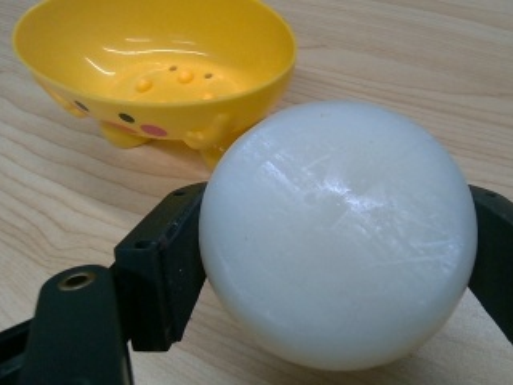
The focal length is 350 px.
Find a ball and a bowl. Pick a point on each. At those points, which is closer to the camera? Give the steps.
Ball: pixel (339, 233), depth: about 7.1 cm
Bowl: pixel (154, 66), depth: about 18.0 cm
Depths: 7.1 < 18.0
Answer: ball
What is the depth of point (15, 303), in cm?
14.7
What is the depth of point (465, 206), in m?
0.076
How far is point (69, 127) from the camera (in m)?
0.195
